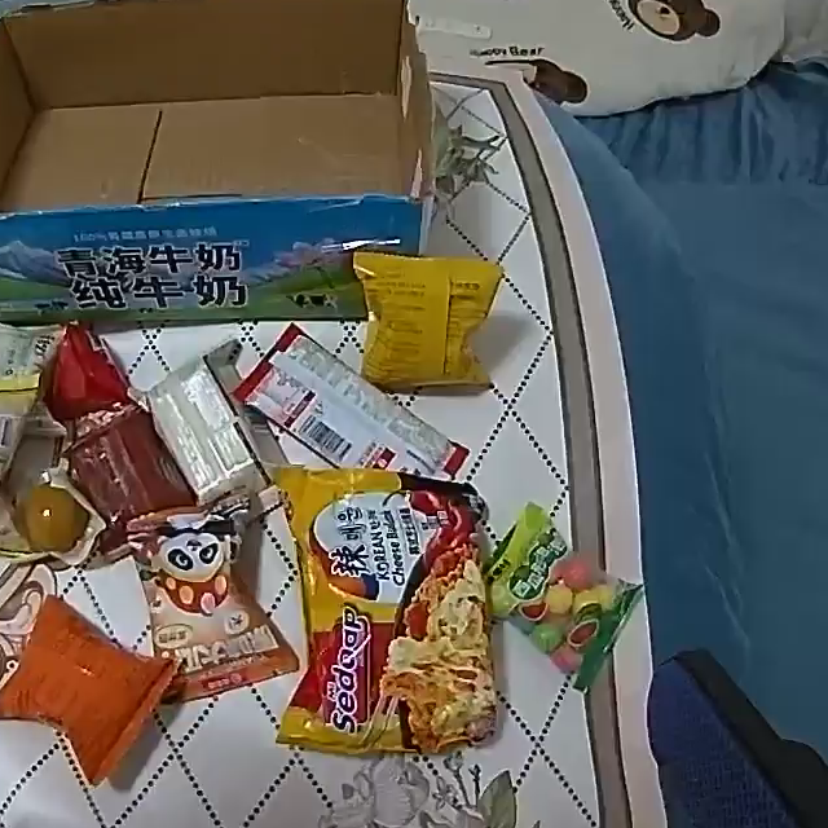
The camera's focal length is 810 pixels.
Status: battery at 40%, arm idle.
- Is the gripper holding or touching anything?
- No, nothing is seen being held or touched by a gripper.
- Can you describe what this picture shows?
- Various packaged snacks and an open cardboard box sit on a white patterned tablecloth, next to blue fabric and a pillow with a bear print.
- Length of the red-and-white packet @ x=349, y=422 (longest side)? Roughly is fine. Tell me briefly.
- My estimate is 0.13 m.
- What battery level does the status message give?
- The battery is at 40%.
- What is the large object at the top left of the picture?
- An open cardboard milk box
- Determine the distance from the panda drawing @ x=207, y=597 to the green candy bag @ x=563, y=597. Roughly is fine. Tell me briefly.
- About 0.21 m apart.
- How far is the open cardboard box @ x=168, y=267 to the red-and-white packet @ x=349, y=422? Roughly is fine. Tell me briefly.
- 0.15 m or so.
